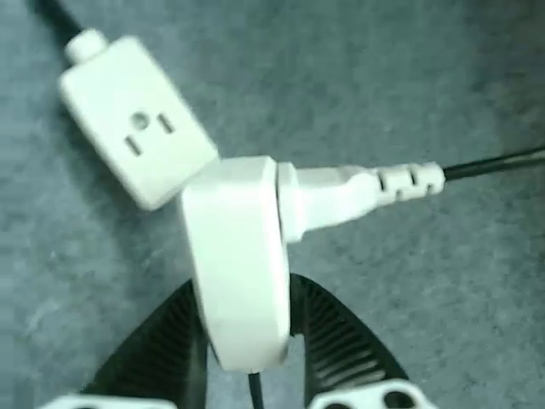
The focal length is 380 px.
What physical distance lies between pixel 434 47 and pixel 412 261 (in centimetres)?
10.3

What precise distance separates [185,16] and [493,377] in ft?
0.84

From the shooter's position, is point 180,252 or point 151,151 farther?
point 180,252

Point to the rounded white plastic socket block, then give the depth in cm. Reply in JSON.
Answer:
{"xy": [235, 230], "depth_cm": 9.2}

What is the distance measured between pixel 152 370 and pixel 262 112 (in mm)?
106

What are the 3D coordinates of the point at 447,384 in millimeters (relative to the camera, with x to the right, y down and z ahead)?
(95, 103, 222)

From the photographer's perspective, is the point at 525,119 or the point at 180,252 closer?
the point at 180,252

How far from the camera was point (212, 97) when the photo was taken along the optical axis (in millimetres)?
150

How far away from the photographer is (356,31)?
0.16 meters

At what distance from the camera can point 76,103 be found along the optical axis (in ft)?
0.39

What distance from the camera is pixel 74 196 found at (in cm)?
14.1

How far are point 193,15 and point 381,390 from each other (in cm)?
13.5

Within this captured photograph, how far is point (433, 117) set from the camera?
0.600 ft

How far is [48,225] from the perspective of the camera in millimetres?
140

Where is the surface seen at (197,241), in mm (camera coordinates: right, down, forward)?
(-21, 9, 93)

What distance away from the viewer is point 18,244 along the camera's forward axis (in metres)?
0.14

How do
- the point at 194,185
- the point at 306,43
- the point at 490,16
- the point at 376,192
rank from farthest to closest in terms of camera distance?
the point at 490,16
the point at 306,43
the point at 376,192
the point at 194,185

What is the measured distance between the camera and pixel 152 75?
0.12 m

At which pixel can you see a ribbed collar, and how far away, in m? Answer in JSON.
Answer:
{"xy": [399, 182], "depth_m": 0.118}
